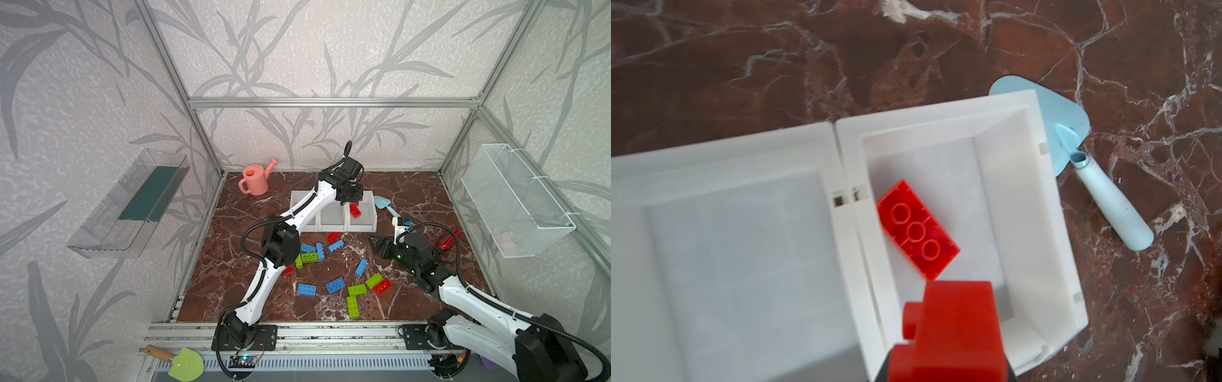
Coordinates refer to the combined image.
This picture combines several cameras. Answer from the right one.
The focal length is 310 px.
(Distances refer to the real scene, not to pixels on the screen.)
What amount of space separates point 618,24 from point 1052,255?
295 mm

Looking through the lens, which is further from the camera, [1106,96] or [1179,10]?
[1179,10]

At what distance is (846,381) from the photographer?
22.1 cm

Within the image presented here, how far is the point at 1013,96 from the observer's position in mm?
180

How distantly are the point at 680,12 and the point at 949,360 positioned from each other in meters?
0.257

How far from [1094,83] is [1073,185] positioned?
3.96 inches

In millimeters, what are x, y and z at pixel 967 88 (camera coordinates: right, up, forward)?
(44, 81, 259)

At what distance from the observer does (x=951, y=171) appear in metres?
0.249

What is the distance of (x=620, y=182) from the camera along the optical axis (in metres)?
0.138

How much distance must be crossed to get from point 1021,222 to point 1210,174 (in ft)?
0.953

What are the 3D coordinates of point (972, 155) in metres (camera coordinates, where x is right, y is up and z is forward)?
(0.047, 0.027, 0.254)

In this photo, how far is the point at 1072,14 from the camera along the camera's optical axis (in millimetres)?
291

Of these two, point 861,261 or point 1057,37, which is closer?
point 861,261

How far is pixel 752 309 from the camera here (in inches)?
8.33

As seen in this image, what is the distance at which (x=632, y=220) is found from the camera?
18.7cm

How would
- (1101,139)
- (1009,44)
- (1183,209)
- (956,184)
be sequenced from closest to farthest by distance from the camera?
(956,184)
(1009,44)
(1101,139)
(1183,209)

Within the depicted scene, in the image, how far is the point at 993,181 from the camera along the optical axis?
0.238 metres
